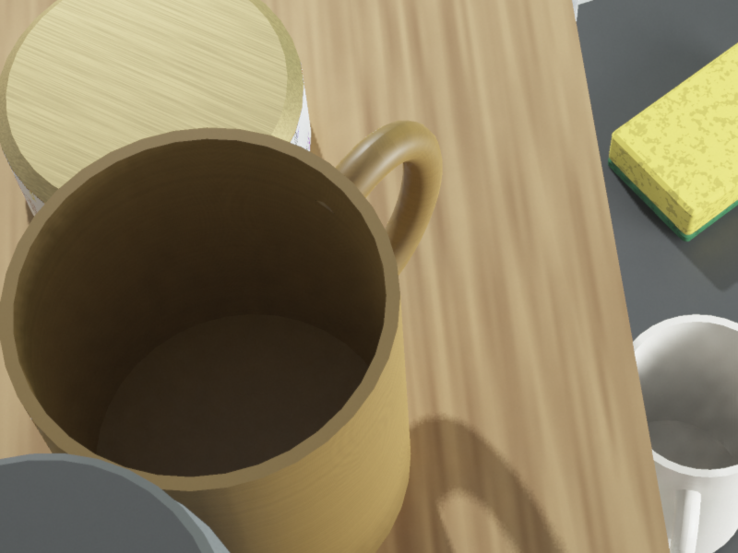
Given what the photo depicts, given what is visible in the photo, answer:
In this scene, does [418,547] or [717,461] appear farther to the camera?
[717,461]

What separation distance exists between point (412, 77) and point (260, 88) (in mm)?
59

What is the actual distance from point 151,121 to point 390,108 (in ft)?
0.25

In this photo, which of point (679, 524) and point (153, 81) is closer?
point (153, 81)

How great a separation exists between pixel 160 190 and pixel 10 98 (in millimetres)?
86

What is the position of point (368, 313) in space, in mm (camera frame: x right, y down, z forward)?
(0, 9, 413)

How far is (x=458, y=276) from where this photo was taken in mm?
464

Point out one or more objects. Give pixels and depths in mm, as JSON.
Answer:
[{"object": "mug", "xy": [230, 328], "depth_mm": 455}]

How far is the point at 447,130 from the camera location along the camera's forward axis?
48.5 cm

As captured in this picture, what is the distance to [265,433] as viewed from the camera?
0.44 meters

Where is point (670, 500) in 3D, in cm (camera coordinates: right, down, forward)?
(12.1, 9.0, 66.9)

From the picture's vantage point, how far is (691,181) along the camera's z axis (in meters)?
0.79

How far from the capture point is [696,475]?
639mm

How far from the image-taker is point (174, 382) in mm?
449

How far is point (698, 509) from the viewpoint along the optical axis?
65.1 centimetres

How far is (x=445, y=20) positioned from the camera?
0.50 meters

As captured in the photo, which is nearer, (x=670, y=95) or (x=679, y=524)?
(x=679, y=524)

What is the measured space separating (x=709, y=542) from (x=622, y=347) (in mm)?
295
